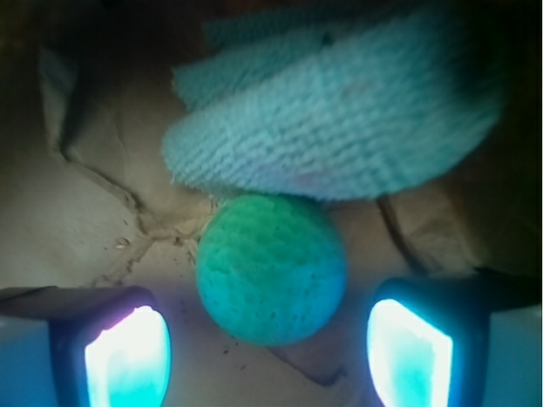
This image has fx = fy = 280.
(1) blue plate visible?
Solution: No.
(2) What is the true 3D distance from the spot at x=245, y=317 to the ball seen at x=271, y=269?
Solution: 1.4 centimeters.
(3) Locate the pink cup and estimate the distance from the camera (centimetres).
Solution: I can't spot any pink cup.
